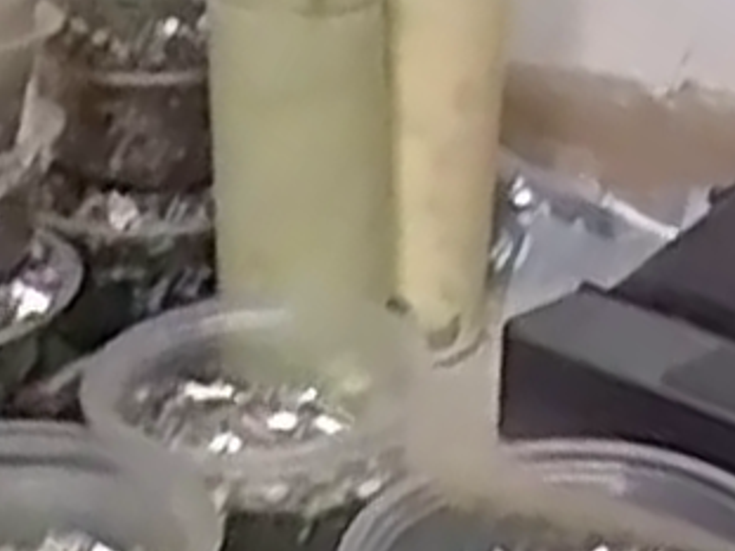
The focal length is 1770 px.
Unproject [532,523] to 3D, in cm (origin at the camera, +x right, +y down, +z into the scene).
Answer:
(5.8, 8.7, 61.6)

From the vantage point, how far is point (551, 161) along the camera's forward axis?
33.24 inches

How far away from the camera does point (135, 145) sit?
2.397ft

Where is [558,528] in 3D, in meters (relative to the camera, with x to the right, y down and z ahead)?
(0.067, 0.088, 0.611)

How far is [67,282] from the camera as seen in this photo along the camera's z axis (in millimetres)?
677

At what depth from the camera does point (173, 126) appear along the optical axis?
28.22 inches

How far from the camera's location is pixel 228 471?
1.881 ft

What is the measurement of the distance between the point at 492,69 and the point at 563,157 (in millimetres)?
147

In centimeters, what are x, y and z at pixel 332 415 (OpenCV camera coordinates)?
(-1.3, 5.1, 65.3)

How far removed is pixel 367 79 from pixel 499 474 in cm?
15.2

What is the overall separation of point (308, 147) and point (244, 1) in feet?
0.193

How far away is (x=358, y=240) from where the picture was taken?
26.97 inches

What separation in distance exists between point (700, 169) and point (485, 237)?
11.5 centimetres

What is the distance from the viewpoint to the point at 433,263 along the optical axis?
72.5cm

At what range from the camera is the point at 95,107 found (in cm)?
72.6

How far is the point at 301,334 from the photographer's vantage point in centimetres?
65.5
